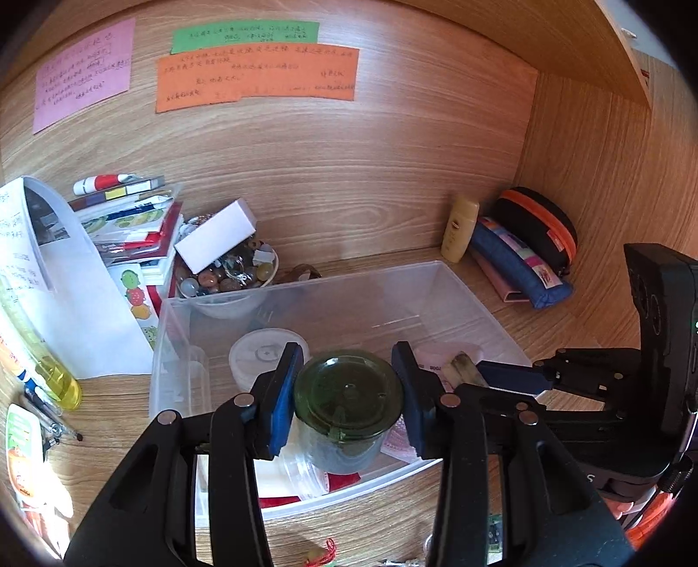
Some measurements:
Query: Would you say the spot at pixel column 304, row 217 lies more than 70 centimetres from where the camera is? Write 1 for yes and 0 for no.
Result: 0
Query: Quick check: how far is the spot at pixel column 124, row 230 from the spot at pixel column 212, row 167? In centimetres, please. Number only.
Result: 12.8
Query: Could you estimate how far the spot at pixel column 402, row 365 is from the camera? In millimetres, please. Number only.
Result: 101
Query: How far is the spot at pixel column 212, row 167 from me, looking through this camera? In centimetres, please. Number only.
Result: 23.5
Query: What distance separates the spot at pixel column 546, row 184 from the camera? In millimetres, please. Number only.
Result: 329
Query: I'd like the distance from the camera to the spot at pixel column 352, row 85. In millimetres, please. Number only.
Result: 231
